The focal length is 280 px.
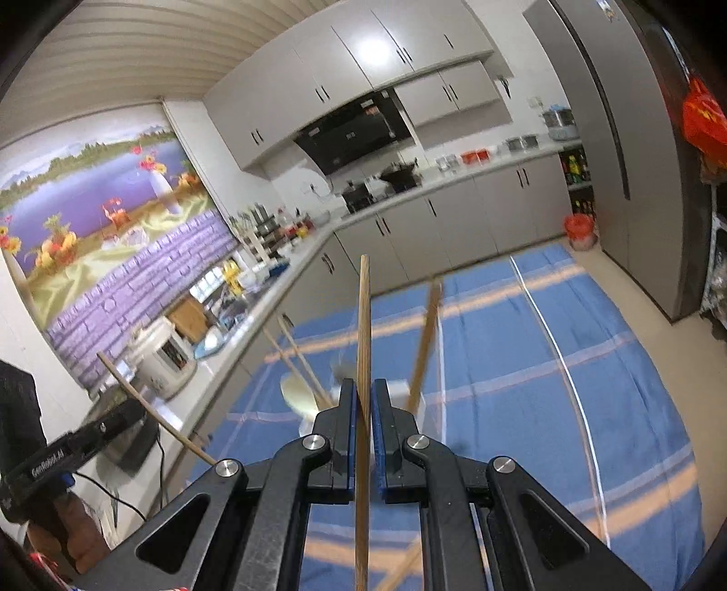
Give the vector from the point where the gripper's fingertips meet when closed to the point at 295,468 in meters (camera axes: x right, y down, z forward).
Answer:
(-0.017, 0.003, -0.067)

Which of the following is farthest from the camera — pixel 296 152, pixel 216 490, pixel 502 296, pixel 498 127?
pixel 296 152

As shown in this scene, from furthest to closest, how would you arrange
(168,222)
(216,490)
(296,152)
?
1. (296,152)
2. (168,222)
3. (216,490)

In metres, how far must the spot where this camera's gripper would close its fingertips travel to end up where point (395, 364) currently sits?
0.371

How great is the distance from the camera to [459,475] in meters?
0.059

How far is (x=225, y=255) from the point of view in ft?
5.958

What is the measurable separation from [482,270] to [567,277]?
20.7 cm

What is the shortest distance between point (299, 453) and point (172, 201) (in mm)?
2003

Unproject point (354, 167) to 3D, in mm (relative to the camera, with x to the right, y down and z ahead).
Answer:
(-45, -1390, 2372)

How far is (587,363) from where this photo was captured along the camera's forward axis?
0.282 m

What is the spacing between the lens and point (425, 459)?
6.7 cm

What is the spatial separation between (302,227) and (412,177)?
1106 millimetres

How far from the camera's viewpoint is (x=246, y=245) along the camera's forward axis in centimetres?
203.5

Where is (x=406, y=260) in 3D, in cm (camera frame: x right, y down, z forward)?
(39.3, -44.6, 226.0)

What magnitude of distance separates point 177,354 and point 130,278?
60.4 centimetres

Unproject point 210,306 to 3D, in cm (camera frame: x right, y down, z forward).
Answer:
(-91.7, -5.0, 155.4)

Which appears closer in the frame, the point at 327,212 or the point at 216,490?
the point at 216,490

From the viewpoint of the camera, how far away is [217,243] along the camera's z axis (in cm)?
177.5

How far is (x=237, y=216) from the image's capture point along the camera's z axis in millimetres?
2036

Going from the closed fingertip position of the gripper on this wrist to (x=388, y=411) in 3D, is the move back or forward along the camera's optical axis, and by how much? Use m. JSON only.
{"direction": "back", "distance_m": 0.037}

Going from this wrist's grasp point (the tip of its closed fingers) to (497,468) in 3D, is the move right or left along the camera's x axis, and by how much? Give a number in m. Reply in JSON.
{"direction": "right", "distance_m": 0.036}

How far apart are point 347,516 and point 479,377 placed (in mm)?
267

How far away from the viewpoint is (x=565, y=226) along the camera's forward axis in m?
1.621

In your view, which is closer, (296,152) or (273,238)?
(273,238)

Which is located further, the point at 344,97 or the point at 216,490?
the point at 344,97

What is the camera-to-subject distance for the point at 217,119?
1905mm

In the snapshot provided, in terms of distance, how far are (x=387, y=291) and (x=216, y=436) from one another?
2.075 m
